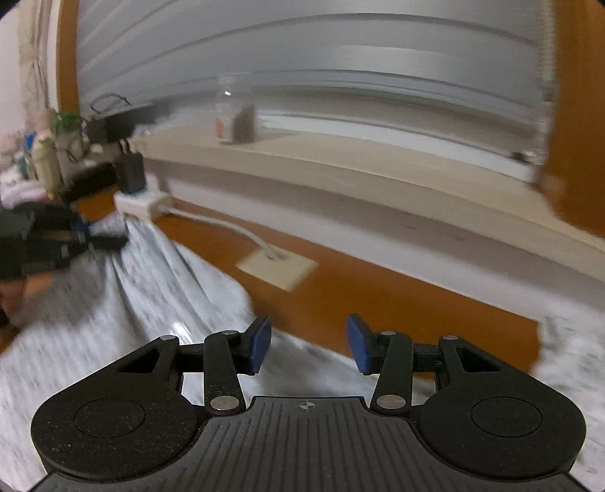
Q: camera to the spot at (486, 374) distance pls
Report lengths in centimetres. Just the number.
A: 6.1
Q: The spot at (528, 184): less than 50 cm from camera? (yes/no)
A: Yes.
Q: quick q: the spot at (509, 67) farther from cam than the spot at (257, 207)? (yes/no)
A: No.
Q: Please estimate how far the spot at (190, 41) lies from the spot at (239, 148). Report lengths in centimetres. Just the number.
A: 31.4
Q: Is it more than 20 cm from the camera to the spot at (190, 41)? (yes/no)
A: Yes.
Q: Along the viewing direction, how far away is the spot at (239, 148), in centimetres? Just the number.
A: 29.6
